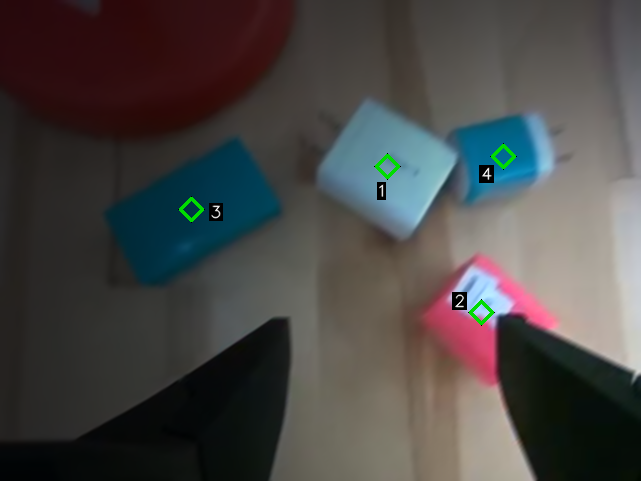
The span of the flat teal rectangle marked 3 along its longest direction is 6.6 cm.
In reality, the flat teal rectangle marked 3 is 3.8 cm wide.
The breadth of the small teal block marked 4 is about 4.0 cm.
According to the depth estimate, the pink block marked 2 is 18.4 cm from the camera.
